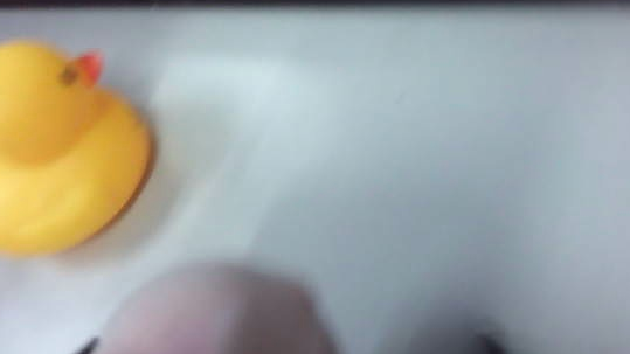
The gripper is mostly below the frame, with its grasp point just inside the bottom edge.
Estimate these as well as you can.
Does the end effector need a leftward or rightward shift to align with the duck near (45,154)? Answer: Left, I think.
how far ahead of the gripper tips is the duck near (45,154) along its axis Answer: 1.7 in in the pointing direction.
